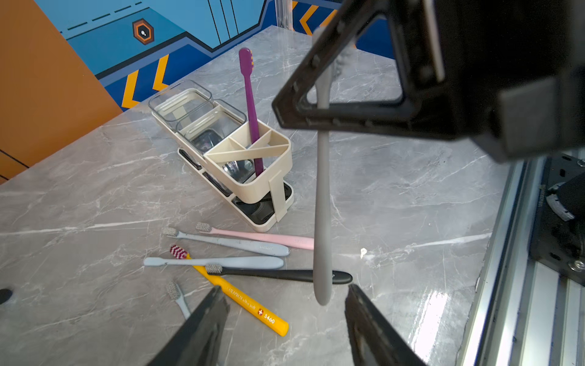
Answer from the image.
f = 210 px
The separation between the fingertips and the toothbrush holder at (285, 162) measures 15.5 cm.
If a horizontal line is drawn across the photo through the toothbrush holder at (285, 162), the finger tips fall below it.
